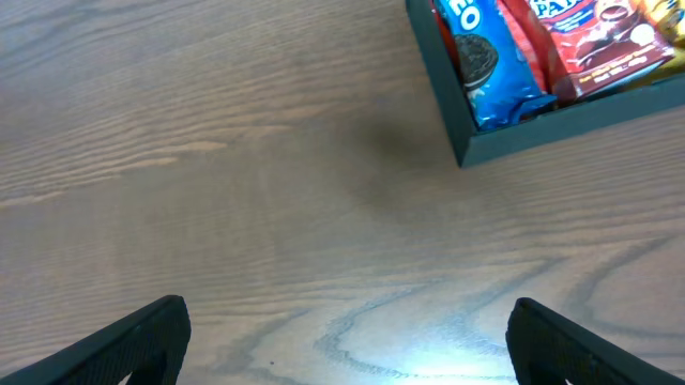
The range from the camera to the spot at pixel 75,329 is 37.0cm.
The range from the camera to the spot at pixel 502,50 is 23.1cm.
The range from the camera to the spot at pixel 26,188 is 42.4cm.
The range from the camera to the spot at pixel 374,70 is 35.5cm.
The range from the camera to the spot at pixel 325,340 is 31.3cm.
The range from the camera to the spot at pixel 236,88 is 38.7cm.
